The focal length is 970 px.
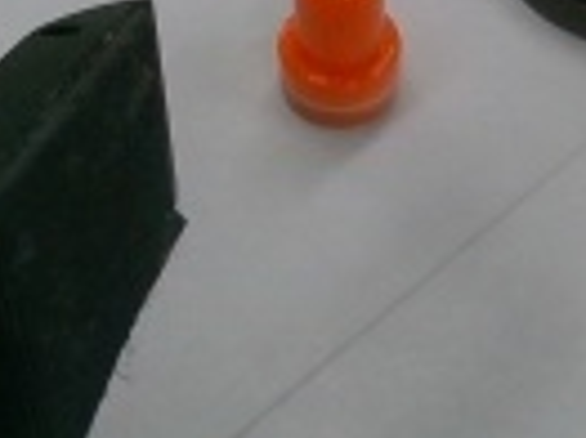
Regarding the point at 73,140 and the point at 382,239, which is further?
the point at 382,239

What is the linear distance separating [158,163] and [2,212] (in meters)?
0.03

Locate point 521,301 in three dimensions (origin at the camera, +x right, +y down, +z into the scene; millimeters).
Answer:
(44, 16, 185)

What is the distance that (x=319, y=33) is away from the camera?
190 millimetres

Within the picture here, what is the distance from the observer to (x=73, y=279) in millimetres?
90

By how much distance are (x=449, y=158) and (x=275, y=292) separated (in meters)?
0.05

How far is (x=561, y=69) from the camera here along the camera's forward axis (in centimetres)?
21.3

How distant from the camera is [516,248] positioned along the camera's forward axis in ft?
0.63

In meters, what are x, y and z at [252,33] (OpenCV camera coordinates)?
(-0.009, -0.042, 0.222)

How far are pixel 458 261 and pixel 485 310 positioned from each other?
12 mm

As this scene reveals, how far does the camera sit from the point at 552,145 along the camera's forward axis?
0.666 ft

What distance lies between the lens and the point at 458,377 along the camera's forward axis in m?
0.18

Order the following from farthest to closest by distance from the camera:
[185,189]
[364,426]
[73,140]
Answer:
[185,189]
[364,426]
[73,140]

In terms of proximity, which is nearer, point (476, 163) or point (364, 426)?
point (364, 426)

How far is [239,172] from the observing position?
203 mm

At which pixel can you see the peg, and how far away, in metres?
(342,24), 0.187 metres

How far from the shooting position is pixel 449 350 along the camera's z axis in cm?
18.2
